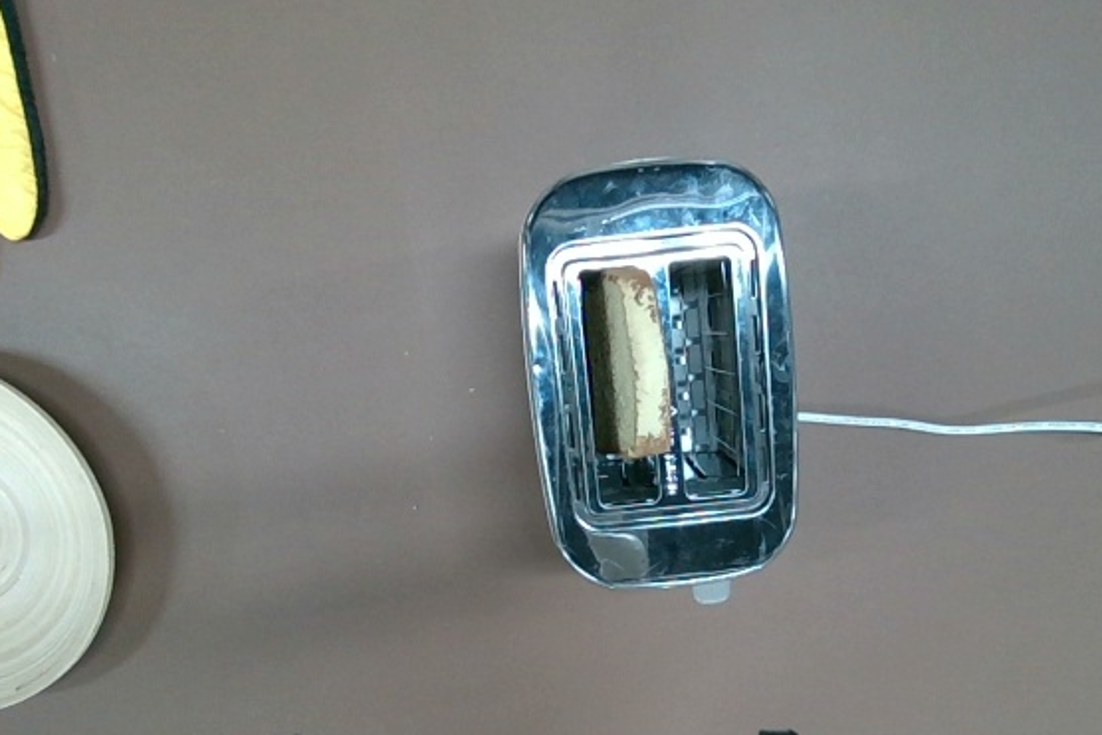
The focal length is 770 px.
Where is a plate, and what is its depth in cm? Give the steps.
Location: (30, 555)
Edge pixels: (29, 401), (29, 696)
Span in the image = 696 - 401 = 295 px
True span ≈ 25.0 cm
Depth = focal length · true span / span in the image = 770 · 25.0 / 295 = 65.3 cm
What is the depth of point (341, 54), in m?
0.586
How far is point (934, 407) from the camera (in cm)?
62.8
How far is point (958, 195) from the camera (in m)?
0.599
